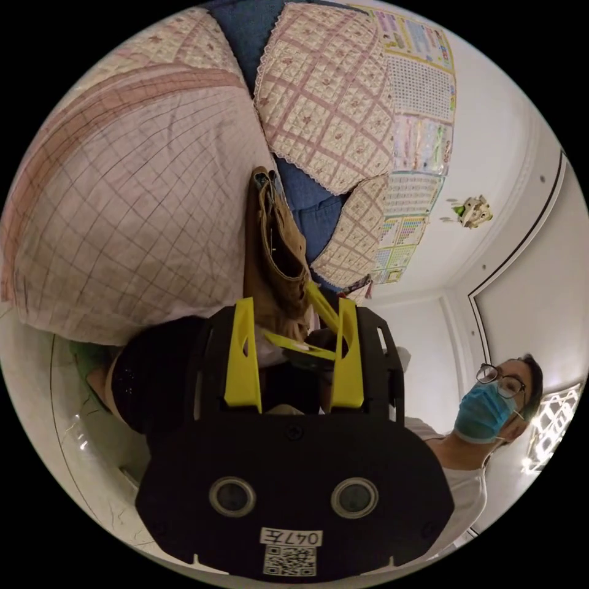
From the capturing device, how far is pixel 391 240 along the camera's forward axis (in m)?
2.462

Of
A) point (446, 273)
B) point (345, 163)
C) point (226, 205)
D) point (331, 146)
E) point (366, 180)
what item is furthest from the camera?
point (446, 273)

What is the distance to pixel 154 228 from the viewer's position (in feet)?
0.516

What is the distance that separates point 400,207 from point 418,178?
500 mm

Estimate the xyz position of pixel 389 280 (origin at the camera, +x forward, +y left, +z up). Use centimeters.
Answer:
(351.8, -211.2, 42.7)

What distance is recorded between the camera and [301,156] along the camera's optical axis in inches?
30.16

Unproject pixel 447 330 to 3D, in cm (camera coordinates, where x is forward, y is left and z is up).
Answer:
(332.4, -385.6, -77.2)

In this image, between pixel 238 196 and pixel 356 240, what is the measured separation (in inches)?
58.71

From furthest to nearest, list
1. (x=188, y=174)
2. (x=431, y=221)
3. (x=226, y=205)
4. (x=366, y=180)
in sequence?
(x=431, y=221) > (x=366, y=180) > (x=226, y=205) > (x=188, y=174)

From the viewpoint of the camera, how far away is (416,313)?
12.538ft

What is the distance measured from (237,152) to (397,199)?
2236 millimetres

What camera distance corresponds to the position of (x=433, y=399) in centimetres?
285.0

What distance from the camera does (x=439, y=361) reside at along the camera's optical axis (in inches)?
124.14

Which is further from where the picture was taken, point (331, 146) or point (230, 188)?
point (331, 146)

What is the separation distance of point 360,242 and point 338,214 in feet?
1.613

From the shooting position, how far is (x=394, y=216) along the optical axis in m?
2.035

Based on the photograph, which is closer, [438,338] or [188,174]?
[188,174]

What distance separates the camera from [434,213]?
1.878m

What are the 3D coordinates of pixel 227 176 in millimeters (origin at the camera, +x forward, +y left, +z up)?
(323, 157, 287)

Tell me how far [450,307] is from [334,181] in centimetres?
448.9

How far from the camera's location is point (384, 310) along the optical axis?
13.613 feet

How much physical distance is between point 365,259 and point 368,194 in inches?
34.04

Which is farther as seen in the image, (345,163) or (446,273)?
(446,273)
